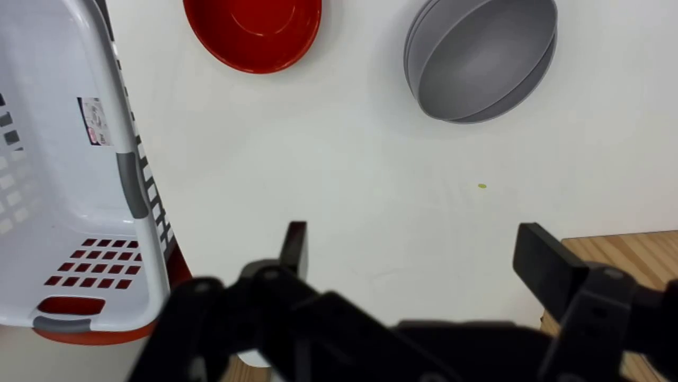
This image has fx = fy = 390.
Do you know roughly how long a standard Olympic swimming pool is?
An Olympic swimming pool is 50 metres long.
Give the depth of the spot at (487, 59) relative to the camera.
Approx. 50.2 cm
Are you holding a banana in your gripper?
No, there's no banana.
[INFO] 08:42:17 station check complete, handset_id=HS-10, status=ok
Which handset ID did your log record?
HS-10
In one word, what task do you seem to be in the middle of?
Tidying
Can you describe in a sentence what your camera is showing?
Black gripper fingers reach over a white surface with a red bowl, some grey bowls and a white laundry basket on the left.
